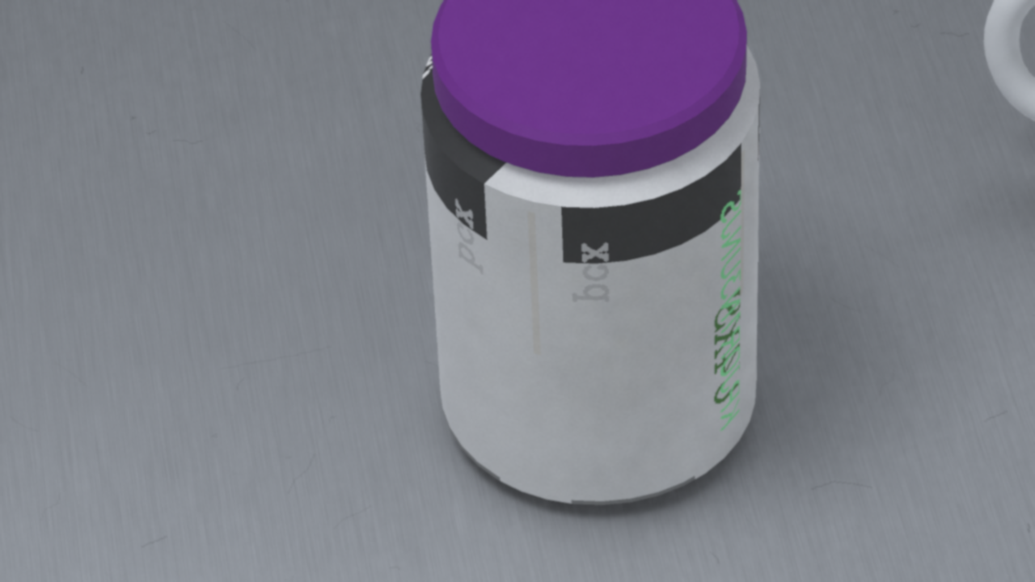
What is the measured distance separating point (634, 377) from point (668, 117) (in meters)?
0.085

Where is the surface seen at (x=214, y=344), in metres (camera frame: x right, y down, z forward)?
(-0.085, 0.015, 1.163)

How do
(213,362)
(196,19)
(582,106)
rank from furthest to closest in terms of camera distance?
1. (196,19)
2. (213,362)
3. (582,106)

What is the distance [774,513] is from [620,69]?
14.6 centimetres

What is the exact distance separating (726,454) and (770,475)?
0.014m

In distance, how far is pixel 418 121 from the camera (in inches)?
48.19

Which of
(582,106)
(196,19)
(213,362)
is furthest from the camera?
(196,19)

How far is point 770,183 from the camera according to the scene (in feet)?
3.939

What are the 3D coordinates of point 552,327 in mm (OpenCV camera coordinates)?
(9, 9, 1061)

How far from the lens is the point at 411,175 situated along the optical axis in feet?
3.963

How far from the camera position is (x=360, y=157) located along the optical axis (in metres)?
1.214

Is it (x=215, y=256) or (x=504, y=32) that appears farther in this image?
(x=215, y=256)

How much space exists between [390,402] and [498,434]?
0.053 meters

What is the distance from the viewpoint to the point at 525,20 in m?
1.047

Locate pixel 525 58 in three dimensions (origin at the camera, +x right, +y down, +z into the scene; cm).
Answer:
(0.2, -5.9, 103.7)

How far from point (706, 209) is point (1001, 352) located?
5.65 inches

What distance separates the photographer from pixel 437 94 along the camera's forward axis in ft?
3.430

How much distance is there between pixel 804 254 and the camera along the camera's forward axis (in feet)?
3.872

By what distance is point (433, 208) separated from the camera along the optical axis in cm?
107.1

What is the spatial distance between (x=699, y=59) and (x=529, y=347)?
9.1 cm

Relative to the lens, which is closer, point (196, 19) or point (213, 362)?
point (213, 362)

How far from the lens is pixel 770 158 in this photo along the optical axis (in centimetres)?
120.8

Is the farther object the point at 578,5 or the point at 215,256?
the point at 215,256
